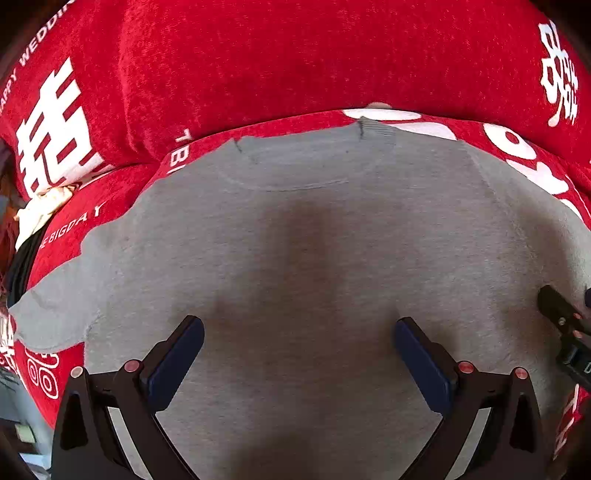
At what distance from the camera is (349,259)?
0.135 meters

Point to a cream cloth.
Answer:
[41, 211]

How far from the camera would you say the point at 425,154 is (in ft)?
0.545

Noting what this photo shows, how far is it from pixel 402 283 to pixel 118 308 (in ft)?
0.707

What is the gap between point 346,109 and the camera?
0.222 metres

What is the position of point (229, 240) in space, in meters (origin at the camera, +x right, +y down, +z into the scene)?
(-0.047, -0.008, 0.157)

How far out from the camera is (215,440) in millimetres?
93

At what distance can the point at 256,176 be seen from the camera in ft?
0.611

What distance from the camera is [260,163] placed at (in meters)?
0.195

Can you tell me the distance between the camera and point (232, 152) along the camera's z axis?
20.9 cm

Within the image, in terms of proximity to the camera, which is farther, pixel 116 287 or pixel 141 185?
pixel 141 185

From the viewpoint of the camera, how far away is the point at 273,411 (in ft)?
0.324

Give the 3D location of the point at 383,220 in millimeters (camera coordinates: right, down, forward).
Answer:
(58, -21, 143)

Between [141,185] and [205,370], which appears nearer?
[205,370]

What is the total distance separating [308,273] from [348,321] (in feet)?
0.121

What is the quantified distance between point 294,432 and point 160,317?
0.380 feet

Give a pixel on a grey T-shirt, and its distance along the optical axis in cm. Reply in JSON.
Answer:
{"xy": [303, 229], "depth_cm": 15.1}

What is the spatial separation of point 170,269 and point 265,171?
112mm

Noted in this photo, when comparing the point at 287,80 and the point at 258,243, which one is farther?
the point at 287,80
